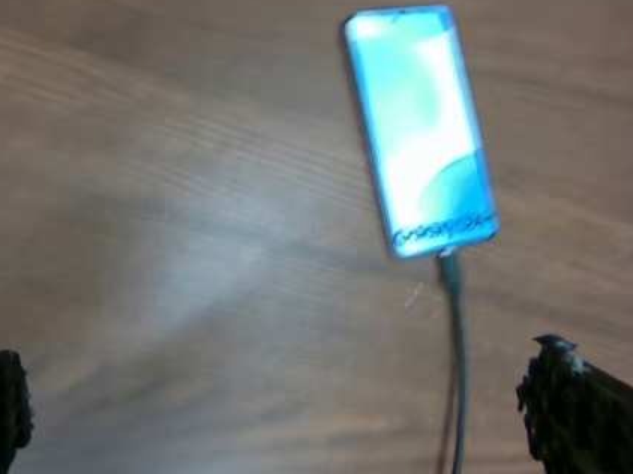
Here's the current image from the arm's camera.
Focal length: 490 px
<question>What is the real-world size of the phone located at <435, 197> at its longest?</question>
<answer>15.7 cm.</answer>
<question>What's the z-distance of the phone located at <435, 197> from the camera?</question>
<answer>30.6 cm.</answer>
